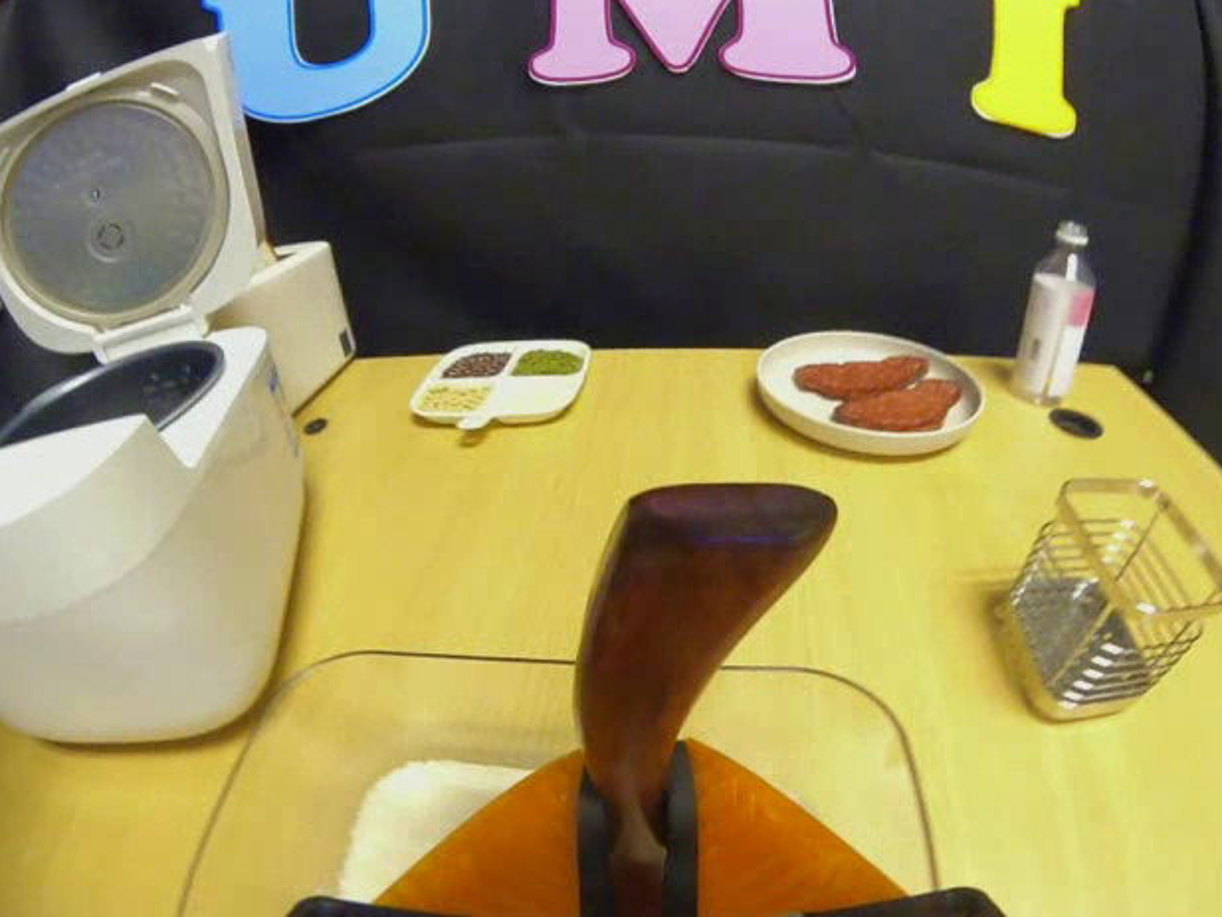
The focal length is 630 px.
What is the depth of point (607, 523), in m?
0.403
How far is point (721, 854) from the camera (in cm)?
8.8
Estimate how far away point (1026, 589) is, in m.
0.285
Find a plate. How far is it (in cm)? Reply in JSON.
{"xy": [836, 345], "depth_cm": 57.7}
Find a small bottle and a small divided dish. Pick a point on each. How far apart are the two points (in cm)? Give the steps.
Small bottle: pixel (1066, 282), depth ≈ 43.6 cm
Small divided dish: pixel (511, 381), depth ≈ 56.9 cm
Gap across the image ≈ 50.1 cm
Depth gap = 56.9 − 43.6 = 13.3 cm
Distance = √(gap across the image² + depth gap²) = √(50.1² + 13.3²) = 51.8 cm
